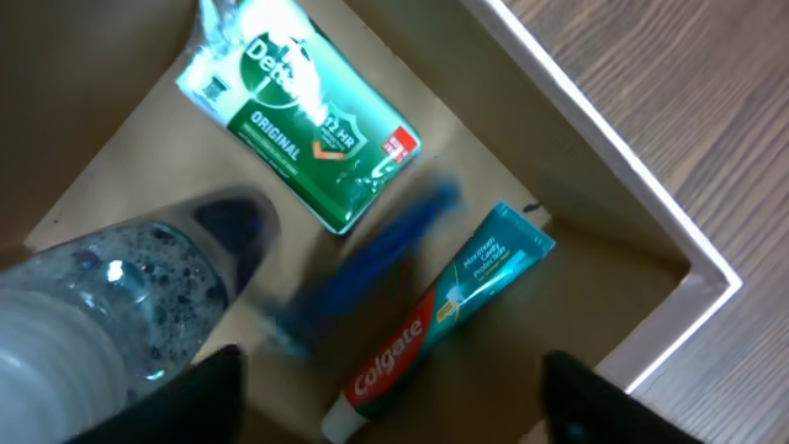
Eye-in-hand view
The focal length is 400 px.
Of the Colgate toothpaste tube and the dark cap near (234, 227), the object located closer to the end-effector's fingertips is the dark cap.
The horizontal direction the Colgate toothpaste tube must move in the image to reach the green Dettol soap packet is left.
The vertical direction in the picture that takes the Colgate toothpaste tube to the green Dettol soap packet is up.
